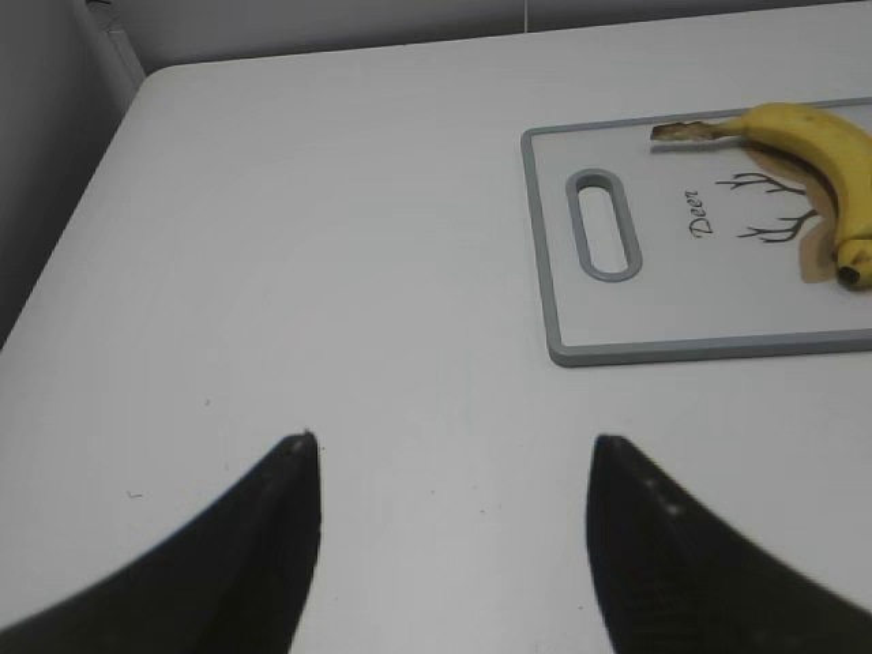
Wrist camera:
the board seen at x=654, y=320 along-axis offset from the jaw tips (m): 0.28
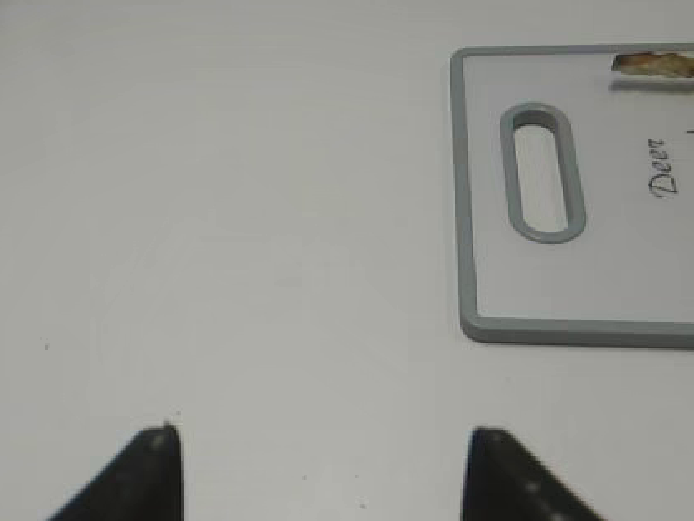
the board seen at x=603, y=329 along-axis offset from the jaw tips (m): 0.25
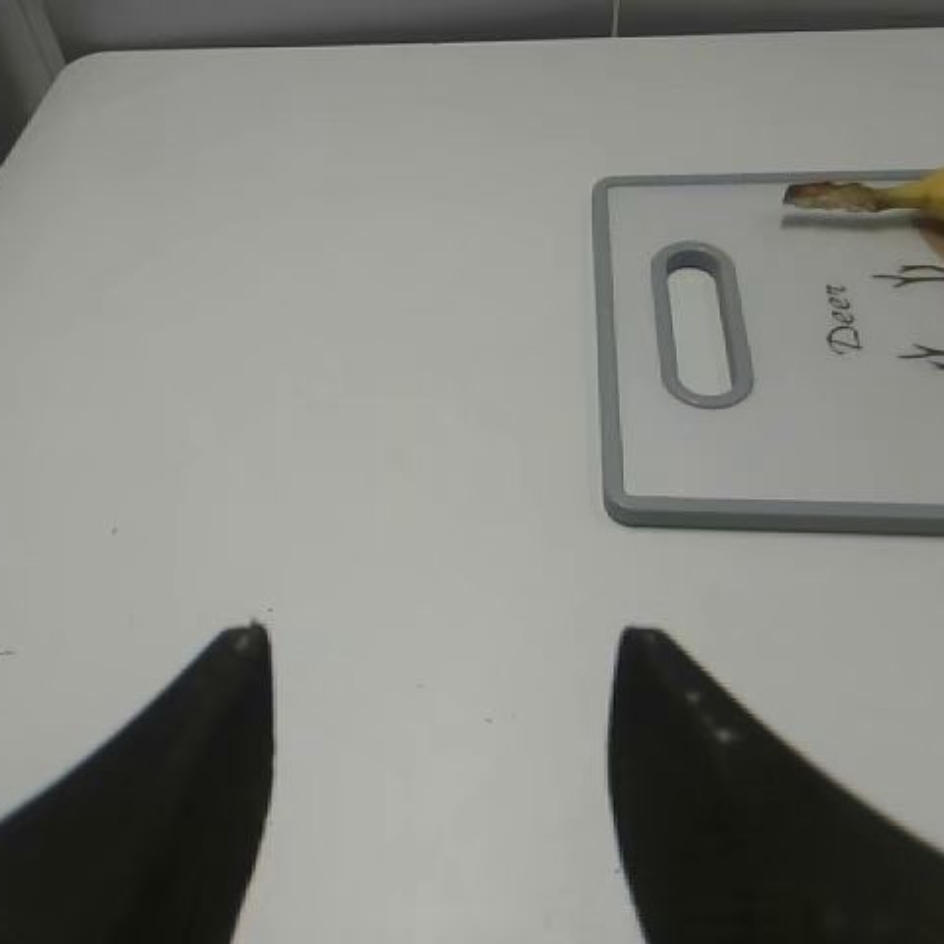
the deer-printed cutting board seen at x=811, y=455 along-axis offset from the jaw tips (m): 0.28
